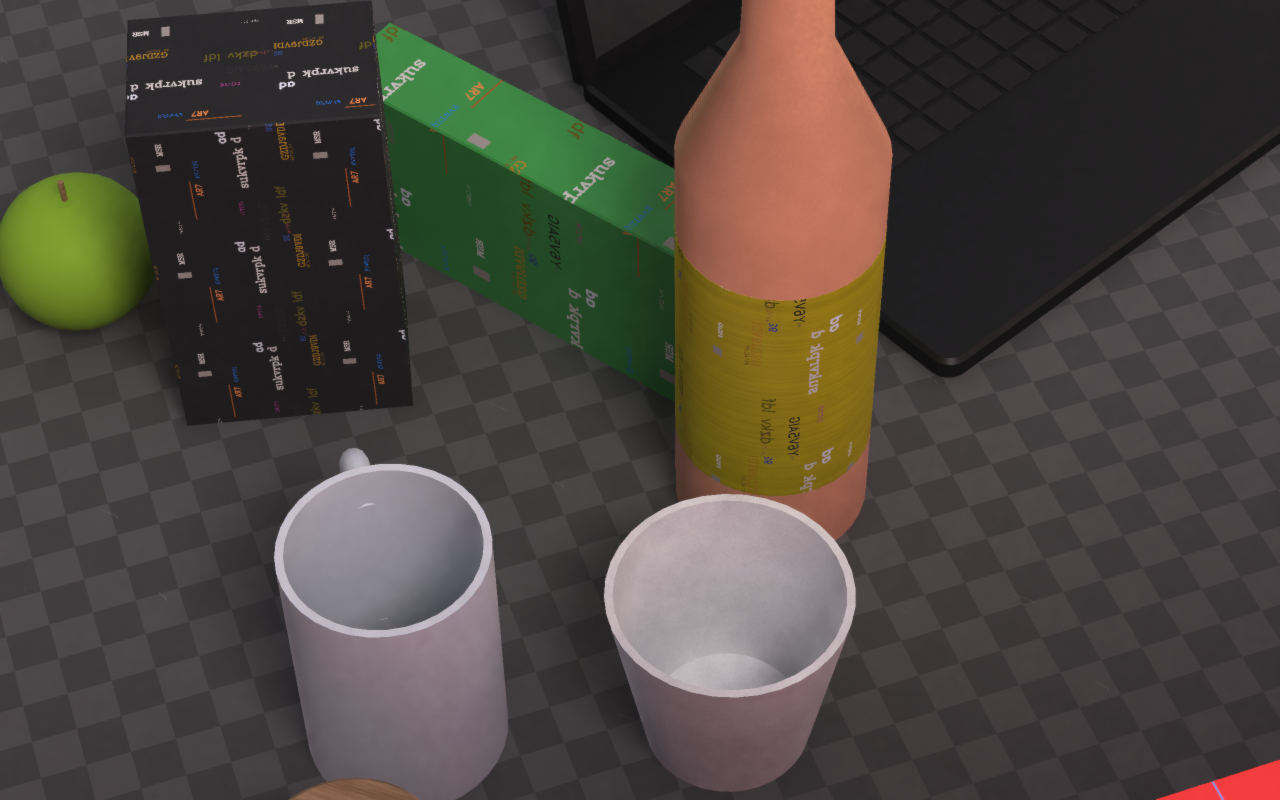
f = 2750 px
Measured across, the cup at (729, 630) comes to 3.3 inches.
